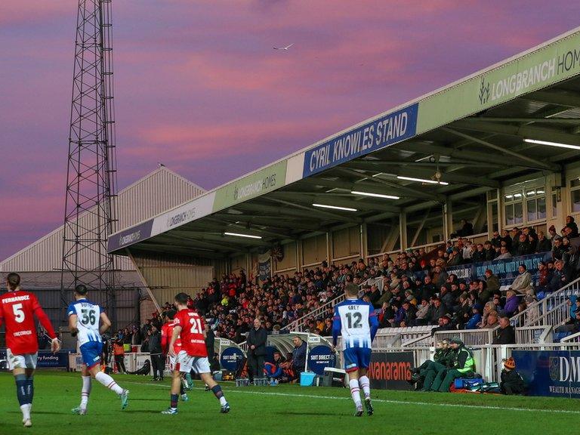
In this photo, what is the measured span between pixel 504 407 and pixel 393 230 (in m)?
24.5

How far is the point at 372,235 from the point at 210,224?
8.34 m

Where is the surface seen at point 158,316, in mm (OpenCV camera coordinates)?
(-6284, 4763, 50089)

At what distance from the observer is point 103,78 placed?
193 feet

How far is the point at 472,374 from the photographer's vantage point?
22.0m

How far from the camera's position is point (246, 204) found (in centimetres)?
3987

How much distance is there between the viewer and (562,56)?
67.6 ft

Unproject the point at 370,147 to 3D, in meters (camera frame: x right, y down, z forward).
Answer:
(2.17, -1.89, 28.22)

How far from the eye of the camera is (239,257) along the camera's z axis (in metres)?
56.3

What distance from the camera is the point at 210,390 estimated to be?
25.2 meters

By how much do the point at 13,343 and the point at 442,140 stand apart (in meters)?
16.7

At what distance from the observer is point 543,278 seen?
25645 mm

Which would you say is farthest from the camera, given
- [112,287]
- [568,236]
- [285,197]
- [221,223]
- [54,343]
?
[112,287]

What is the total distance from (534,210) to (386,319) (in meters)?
5.60

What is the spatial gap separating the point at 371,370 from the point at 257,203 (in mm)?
14005

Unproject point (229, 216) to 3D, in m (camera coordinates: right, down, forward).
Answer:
(-2.55, -0.05, 43.75)

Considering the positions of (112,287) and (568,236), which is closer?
(568,236)

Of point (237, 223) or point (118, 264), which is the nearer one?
point (237, 223)

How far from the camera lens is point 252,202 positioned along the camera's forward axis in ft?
130

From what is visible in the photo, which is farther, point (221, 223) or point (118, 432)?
point (221, 223)

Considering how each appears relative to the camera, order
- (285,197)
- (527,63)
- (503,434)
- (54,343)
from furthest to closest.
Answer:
(285,197)
(527,63)
(54,343)
(503,434)

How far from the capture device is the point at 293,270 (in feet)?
162

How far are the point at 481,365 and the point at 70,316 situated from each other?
32.7 ft
